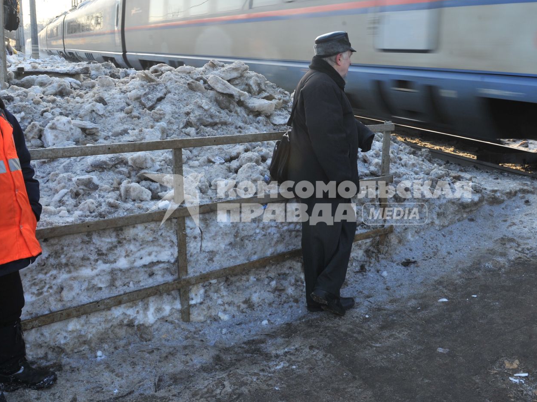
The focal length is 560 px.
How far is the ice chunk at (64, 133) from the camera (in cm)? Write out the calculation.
Opposite edges: (42, 134), (82, 134)
Actual size ≈ 34.6 cm
Apparent size = 82 - 42 = 40 px
Distance = focal length · actual size / apparent size = 560 · 34.6 / 40 = 484.4 cm
